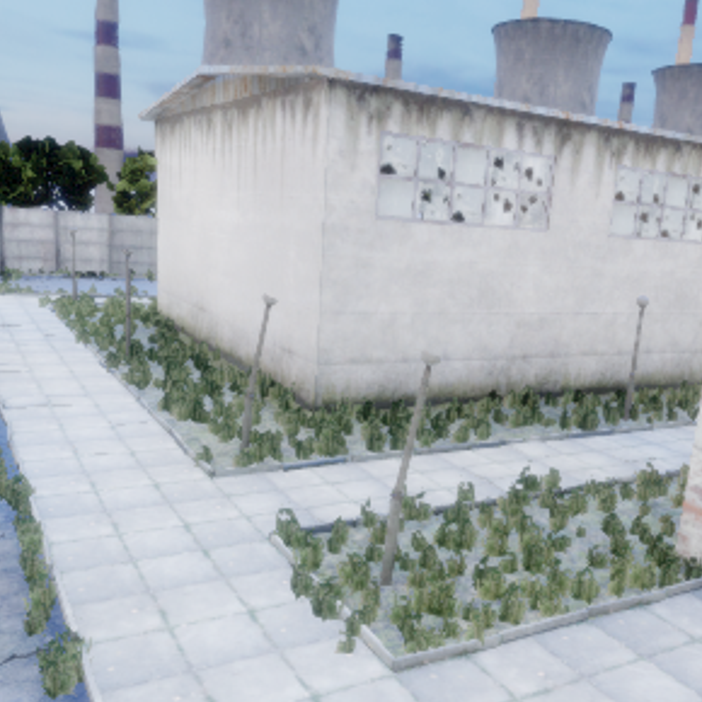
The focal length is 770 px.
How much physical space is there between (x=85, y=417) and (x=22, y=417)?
1.30 m

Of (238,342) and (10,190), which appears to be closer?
(238,342)

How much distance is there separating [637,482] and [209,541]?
8.87m

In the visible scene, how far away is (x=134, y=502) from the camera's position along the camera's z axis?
1338 centimetres

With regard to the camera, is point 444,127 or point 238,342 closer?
point 444,127

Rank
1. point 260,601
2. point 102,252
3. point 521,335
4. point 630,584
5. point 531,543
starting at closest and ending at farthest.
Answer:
point 260,601 → point 630,584 → point 531,543 → point 521,335 → point 102,252

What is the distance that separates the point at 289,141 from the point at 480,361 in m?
7.80

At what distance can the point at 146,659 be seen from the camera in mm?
8745

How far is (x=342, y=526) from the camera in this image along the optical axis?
1217 centimetres

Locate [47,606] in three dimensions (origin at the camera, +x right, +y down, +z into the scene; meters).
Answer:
(-3.64, 3.13, 9.58)

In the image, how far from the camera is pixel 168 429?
1749 centimetres

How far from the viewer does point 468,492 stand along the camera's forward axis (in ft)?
45.0

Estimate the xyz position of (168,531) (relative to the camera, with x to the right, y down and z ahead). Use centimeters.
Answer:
(-280, 285, 1225)

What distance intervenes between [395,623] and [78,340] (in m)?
20.6

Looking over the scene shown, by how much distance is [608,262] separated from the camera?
23.3 m

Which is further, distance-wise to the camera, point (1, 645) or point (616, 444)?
point (616, 444)

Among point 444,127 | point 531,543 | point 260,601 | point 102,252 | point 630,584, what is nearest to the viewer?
point 260,601

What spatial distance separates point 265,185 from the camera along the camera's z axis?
2225 centimetres

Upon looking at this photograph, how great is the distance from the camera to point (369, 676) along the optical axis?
851 centimetres

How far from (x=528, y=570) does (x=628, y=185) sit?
2387 centimetres

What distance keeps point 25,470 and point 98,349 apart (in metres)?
12.1

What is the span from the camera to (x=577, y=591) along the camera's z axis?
1038 cm

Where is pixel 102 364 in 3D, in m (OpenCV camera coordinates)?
(-7.18, 0.48, 23.67)
